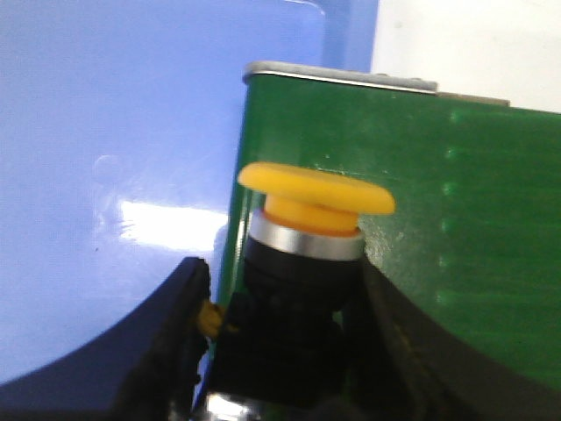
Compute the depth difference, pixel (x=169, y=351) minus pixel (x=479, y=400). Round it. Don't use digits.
Two centimetres.
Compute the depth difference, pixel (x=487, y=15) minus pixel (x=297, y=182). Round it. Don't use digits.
Fifteen centimetres.
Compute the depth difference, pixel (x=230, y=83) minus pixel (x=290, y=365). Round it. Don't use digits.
Fourteen centimetres.
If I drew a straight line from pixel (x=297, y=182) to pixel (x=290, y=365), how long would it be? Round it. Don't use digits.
Four centimetres.
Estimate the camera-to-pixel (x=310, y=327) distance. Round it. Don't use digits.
Eleven centimetres.
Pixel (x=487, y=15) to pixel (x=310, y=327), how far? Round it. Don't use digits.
Twenty-three centimetres.
